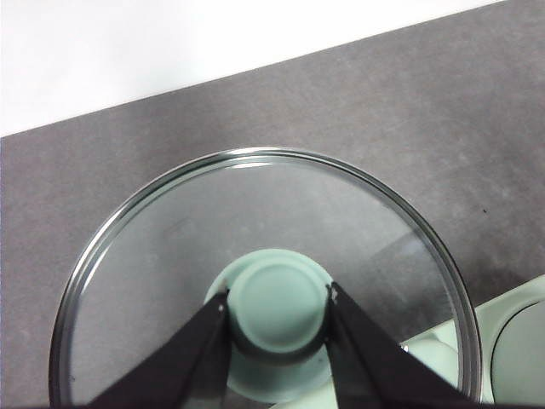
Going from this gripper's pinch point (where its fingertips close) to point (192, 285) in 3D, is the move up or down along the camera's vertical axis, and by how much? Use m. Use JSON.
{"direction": "down", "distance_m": 0.049}

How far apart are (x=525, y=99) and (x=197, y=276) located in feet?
1.60

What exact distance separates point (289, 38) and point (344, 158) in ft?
0.56

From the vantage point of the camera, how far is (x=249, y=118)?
0.48 metres

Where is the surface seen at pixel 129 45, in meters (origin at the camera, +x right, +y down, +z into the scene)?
(-0.156, -0.167, 0.408)

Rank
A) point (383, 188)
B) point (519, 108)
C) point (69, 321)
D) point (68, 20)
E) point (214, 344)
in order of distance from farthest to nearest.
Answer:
point (519, 108) → point (68, 20) → point (383, 188) → point (69, 321) → point (214, 344)

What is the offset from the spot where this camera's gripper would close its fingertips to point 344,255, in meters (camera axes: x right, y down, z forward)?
(0.068, 0.023, 0.281)

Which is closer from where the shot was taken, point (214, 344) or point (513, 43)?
point (214, 344)

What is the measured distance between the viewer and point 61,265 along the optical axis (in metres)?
0.39

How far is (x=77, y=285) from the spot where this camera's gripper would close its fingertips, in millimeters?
77

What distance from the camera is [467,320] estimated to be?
146 mm

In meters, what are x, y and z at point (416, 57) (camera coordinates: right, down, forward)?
(0.193, -0.207, 0.545)

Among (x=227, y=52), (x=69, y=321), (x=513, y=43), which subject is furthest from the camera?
(x=513, y=43)

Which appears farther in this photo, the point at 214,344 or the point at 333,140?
the point at 333,140

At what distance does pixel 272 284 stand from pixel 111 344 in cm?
31.5

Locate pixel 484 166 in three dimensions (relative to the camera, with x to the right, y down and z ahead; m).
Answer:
(0.250, -0.047, 0.473)

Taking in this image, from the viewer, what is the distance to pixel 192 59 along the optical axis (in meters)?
0.46

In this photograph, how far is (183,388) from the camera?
75mm

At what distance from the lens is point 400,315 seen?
0.39m

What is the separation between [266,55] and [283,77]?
3.5 centimetres

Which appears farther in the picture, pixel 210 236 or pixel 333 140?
pixel 333 140

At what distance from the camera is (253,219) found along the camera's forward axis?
406mm

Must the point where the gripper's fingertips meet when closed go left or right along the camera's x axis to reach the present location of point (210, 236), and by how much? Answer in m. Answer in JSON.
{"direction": "left", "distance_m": 0.070}

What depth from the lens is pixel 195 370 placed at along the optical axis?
0.08 m

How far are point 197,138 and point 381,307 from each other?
280 mm

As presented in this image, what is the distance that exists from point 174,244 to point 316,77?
29.1 centimetres

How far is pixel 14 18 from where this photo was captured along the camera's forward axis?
33.7cm
